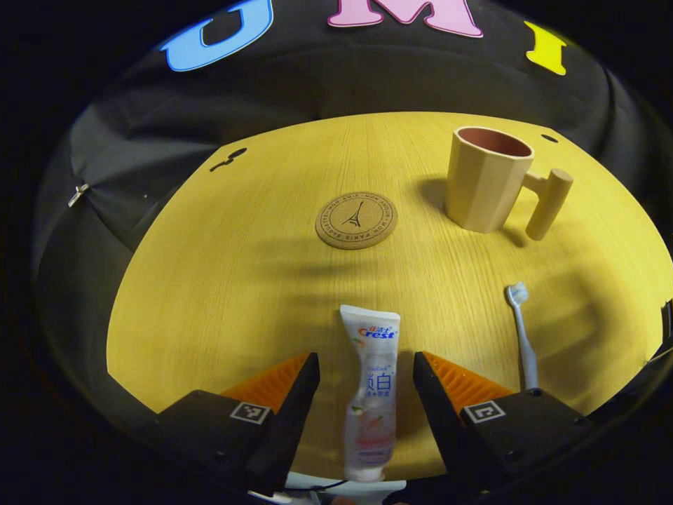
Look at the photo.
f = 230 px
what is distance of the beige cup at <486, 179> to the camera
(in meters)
Approximately 0.140 m
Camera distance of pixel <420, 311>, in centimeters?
Approximately 15.9 cm
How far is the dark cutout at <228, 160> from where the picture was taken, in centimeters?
Approximately 46.8 cm
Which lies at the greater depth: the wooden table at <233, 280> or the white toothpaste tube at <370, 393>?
The wooden table
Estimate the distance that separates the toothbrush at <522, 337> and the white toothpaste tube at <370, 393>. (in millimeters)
Approximately 125 mm
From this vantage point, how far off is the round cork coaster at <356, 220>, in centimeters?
Approximately 23.2 cm
